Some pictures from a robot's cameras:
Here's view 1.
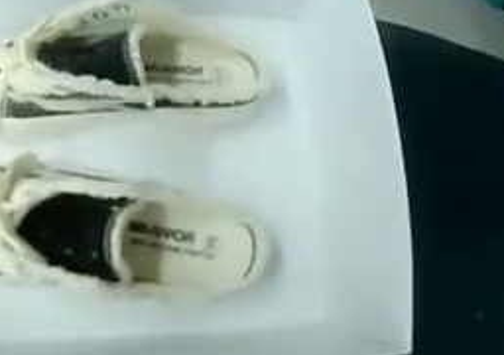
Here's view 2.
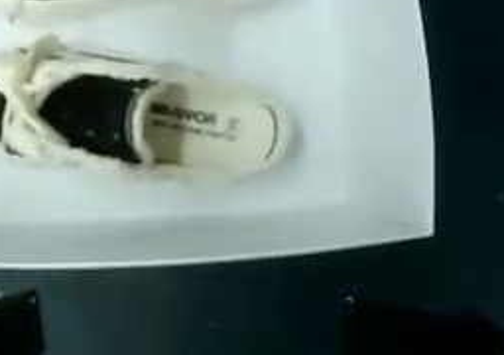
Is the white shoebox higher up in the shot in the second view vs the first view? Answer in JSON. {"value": "yes"}
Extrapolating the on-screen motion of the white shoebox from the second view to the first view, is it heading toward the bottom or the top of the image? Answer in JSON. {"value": "the bottom"}
